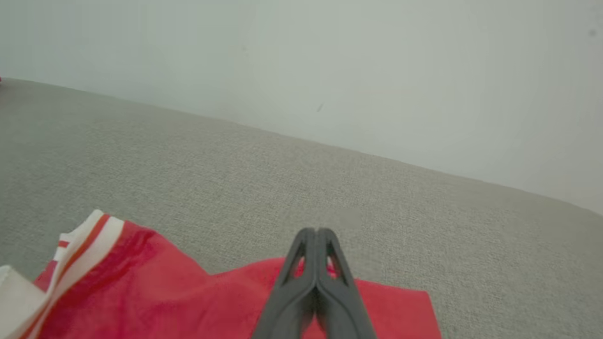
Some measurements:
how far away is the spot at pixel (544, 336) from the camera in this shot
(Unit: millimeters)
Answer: 193 mm.
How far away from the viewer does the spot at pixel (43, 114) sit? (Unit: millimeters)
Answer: 408 mm.
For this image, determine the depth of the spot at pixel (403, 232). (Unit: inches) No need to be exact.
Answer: 10 in.
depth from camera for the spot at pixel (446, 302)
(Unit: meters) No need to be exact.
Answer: 0.21 m.
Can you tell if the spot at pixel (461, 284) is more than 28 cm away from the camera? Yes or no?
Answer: No.
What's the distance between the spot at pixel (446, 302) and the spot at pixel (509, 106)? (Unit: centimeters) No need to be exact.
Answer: 44 cm.
